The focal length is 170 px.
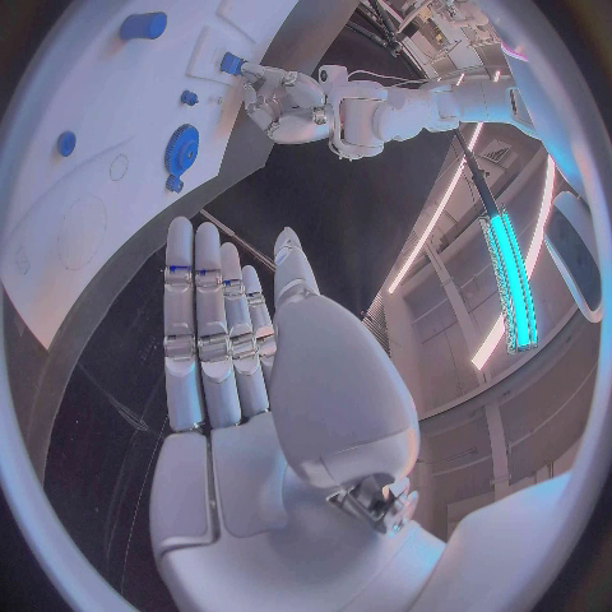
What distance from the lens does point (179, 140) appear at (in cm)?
14.5

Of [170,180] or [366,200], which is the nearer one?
[170,180]

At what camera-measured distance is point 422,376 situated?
2.161 metres

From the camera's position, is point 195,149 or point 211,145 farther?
point 211,145

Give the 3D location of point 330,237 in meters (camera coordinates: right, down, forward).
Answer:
(0.213, -0.374, 1.145)

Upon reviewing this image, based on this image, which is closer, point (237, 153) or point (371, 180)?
point (237, 153)

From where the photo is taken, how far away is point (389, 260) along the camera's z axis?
4.146 ft

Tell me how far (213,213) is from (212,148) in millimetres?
835

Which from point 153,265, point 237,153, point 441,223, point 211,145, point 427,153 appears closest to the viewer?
point 211,145

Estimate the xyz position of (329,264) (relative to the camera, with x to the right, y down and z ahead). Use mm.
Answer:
(214, -237, 1223)

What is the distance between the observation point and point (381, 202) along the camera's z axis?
1054mm

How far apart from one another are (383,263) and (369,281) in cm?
16.4

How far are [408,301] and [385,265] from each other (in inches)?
76.37

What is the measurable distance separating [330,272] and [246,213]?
67.5 centimetres

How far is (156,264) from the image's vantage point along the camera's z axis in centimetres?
62.0

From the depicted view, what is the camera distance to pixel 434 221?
6.173 feet

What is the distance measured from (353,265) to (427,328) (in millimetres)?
2153

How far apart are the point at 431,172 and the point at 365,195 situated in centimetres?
65.4

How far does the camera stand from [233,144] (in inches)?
12.41

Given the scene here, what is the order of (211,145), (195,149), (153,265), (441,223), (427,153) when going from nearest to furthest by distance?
(195,149)
(211,145)
(153,265)
(427,153)
(441,223)

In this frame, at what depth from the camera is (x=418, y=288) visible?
2626 mm

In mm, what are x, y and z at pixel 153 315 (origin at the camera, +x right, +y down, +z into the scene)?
(-620, 35, 574)

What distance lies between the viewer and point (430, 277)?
8.167 ft
